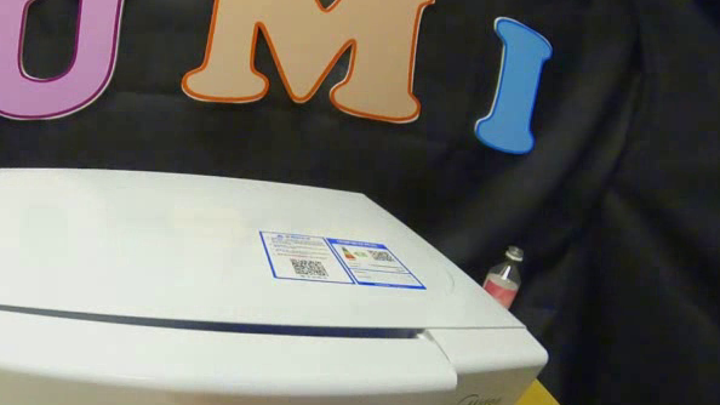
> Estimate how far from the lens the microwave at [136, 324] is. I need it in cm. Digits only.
11.0
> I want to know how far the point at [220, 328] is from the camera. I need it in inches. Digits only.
4.8
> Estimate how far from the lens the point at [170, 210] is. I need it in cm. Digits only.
21.9
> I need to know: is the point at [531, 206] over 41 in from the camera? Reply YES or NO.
NO
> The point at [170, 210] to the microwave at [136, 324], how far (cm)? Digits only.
12.5
